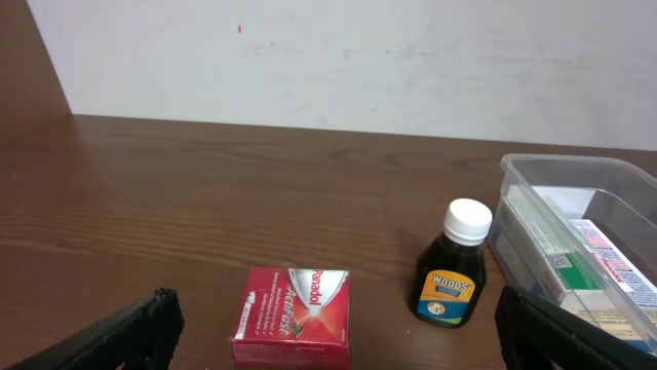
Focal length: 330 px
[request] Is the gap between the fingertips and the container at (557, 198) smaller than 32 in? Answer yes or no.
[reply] Yes.
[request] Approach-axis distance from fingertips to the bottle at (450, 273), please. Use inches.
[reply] 5 in.
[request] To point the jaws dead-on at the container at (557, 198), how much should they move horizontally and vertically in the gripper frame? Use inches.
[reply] Right: 10 in / down: 4 in.
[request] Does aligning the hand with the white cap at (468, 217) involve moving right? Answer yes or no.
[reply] Yes.
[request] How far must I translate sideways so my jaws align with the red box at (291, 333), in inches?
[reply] Left: 1 in.
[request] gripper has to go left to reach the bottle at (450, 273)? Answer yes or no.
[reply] No.
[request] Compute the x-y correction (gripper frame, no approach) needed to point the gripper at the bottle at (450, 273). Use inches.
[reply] Right: 4 in / down: 4 in.
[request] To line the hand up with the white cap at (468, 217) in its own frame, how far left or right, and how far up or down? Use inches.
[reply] Right: 4 in / down: 2 in.
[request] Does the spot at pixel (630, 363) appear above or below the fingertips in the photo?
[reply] Below.
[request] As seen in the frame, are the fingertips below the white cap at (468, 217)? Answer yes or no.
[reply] Yes.
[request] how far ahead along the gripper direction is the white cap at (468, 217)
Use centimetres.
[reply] 13 cm.
